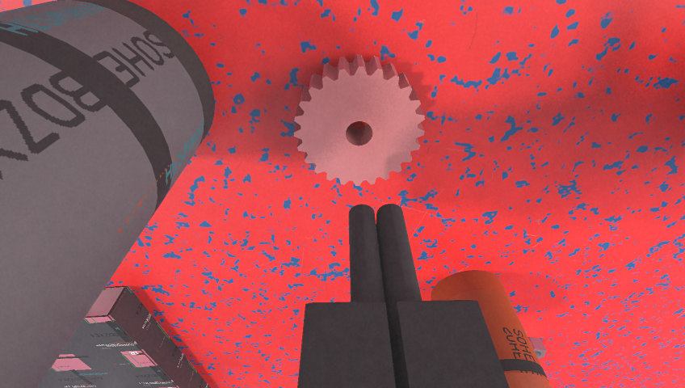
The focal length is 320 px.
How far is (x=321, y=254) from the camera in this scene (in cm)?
20.3

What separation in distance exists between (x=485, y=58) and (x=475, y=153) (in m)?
0.04

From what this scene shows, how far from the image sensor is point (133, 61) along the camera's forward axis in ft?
0.31

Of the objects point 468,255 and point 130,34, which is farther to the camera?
point 468,255

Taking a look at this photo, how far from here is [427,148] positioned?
0.16 metres

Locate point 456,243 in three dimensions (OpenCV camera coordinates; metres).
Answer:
(0.071, 0.031, 0.199)

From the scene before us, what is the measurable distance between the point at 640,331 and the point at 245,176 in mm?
338

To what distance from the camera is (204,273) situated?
21.4cm

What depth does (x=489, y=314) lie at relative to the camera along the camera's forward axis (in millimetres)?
189

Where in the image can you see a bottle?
(498, 324)

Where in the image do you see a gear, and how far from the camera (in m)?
[350, 106], 0.126 m

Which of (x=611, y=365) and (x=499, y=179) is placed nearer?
(x=499, y=179)

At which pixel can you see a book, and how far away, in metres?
(121, 350), 0.230 metres

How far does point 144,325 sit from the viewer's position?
0.770 feet

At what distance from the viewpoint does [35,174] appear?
60 mm

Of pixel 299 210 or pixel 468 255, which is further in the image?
pixel 468 255

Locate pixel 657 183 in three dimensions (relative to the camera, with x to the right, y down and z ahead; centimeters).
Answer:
(16.8, -0.5, 17.2)

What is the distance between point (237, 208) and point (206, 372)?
0.711 feet

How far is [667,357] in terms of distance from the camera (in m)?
0.30

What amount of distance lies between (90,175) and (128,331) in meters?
0.20
